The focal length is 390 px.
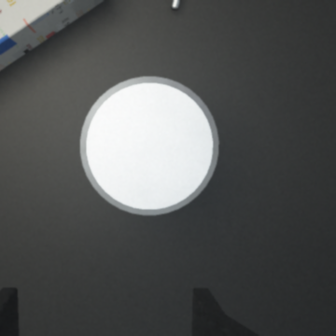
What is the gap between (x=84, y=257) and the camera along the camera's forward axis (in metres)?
0.318

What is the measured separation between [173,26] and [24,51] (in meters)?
0.117

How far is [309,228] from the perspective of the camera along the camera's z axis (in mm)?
331

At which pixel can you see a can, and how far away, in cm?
[149,146], 20.4 cm

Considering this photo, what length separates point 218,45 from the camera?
311mm

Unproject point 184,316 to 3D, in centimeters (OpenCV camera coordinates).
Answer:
(1.3, 12.4, 33.0)

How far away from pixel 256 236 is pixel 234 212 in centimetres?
2.7

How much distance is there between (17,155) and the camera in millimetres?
306

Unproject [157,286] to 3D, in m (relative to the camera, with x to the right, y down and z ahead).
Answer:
(-0.009, 0.099, 0.325)

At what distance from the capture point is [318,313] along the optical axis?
1.111 feet

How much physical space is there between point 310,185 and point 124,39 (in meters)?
0.189

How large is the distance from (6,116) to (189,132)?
17.1cm

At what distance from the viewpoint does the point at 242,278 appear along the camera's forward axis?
0.331m

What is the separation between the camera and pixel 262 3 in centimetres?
31.1

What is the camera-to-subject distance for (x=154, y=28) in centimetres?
30.6
